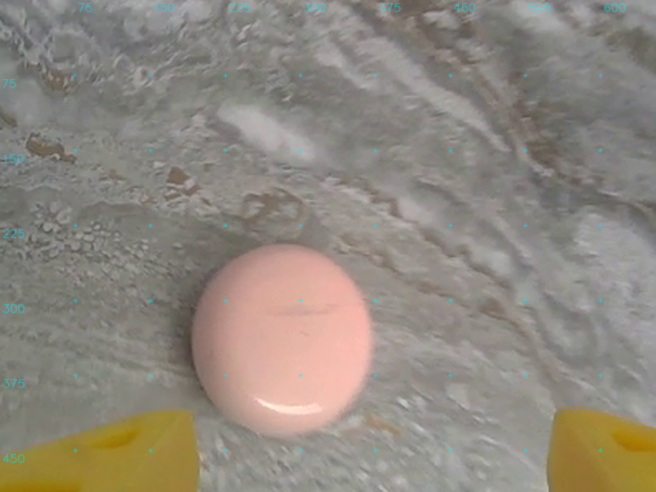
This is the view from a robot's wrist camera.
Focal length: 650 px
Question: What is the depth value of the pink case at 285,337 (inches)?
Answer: Approximately 6.5 inches.

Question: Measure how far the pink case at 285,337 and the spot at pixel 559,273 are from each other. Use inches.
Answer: Approximately 5.3 inches.

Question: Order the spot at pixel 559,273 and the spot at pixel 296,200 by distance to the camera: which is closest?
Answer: The spot at pixel 296,200.

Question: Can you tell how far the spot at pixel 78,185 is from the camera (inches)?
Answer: Approximately 6.6 inches.

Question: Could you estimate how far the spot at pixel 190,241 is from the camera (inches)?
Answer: Approximately 7.1 inches.

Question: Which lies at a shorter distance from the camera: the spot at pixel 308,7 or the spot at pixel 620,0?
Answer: The spot at pixel 308,7.

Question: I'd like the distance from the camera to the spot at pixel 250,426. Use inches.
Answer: Approximately 6.5 inches.

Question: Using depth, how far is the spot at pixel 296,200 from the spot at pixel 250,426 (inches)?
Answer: Approximately 2.7 inches.

